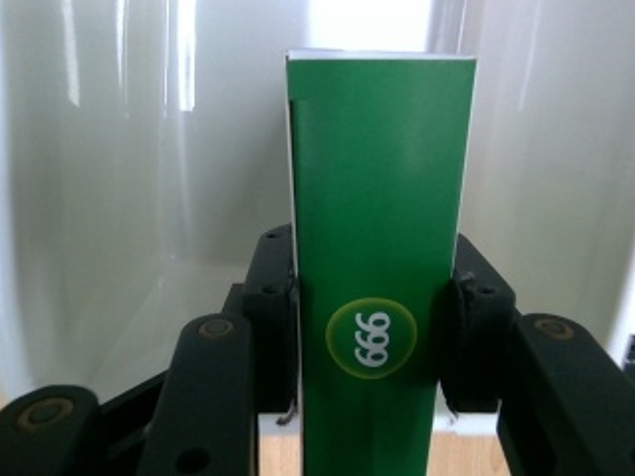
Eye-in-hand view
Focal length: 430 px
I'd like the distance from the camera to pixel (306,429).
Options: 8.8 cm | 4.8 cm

8.8 cm

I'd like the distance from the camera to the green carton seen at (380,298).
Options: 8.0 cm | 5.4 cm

8.0 cm

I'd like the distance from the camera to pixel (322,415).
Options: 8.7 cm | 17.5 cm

8.7 cm

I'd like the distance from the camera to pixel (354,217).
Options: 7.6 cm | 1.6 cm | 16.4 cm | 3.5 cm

7.6 cm

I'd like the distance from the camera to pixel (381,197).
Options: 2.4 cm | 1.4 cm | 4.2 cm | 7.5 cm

7.5 cm

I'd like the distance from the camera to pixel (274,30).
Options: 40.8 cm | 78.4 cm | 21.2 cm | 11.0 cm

21.2 cm

